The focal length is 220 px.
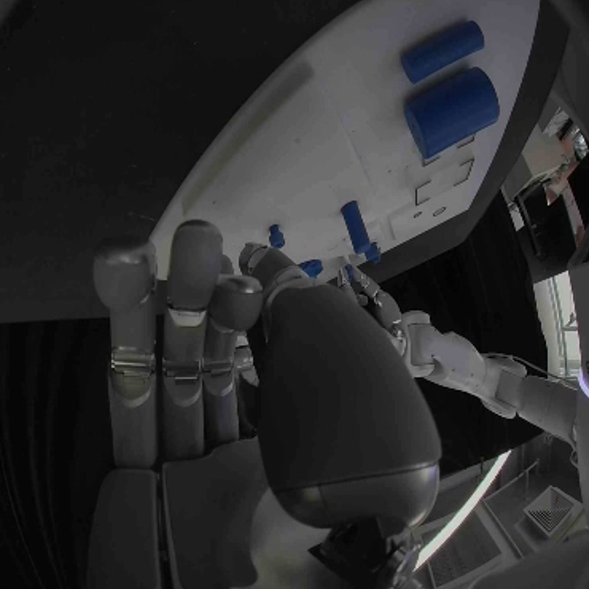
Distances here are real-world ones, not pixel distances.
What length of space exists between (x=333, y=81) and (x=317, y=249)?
0.191m

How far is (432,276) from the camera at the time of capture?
3.896ft

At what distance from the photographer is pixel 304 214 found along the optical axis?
0.581 feet

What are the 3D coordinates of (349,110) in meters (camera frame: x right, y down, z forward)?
(0.036, -0.091, 0.114)

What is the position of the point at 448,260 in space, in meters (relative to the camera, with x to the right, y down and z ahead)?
(0.968, -0.182, 1.158)

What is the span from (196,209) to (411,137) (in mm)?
170

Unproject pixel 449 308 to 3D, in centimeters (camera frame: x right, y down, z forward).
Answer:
(98.6, 5.4, 116.4)

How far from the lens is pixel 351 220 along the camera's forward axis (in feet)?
0.600

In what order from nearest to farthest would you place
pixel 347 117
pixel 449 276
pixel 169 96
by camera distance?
pixel 169 96
pixel 347 117
pixel 449 276

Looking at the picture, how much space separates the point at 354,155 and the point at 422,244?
0.412 metres

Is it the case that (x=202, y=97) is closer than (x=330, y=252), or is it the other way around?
(x=202, y=97)

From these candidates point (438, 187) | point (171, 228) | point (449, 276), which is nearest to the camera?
point (171, 228)

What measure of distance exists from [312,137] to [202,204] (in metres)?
0.074

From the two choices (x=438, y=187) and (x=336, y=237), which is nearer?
(x=438, y=187)

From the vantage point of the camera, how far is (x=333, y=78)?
0.094m

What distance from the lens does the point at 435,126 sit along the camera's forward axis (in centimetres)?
10.1

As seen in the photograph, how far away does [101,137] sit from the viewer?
0.072 metres

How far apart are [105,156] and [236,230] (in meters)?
0.103

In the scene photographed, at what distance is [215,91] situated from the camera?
0.085 m

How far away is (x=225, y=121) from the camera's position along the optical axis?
0.334 feet

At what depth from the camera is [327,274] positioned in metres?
0.431

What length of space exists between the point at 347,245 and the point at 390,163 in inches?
5.90
